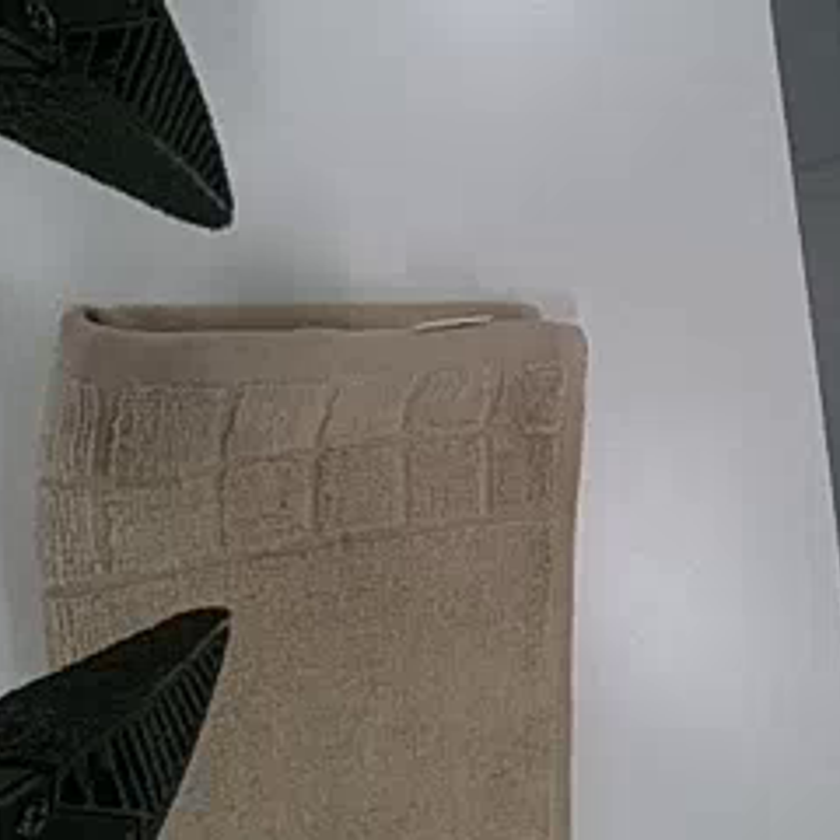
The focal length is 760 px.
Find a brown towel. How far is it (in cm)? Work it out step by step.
Position in the image: (313, 460)
Edges: (47, 572), (568, 572)
Size in pixels = 568 - 47 = 521 px
Actual size ~ 16.6 cm
Depth = focal length * actual size / size in pixels = 760 * 16.6 / 521 = 24.2 cm
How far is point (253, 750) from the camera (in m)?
0.236
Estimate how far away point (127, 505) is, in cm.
20.0
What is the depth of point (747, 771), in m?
0.372
